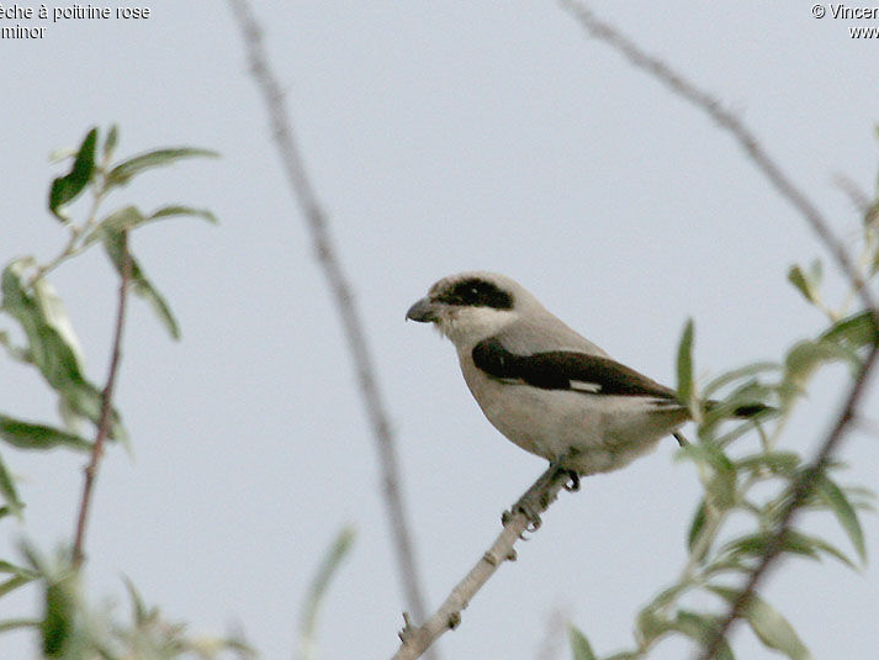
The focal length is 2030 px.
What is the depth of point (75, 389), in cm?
79.7
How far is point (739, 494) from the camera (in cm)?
73.2
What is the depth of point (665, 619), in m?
0.712
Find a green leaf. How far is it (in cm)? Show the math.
Pixel: (51, 347)
Opposite edges: (5, 268), (116, 437)
Size in pixels = √((116 − 5)² + (437 − 268)²) = 202 px
Real size ≈ 7.9 cm
Distance from the camera = focal length × real size / size in pixels = 2030 × 7.9 / 202 = 79.4 cm
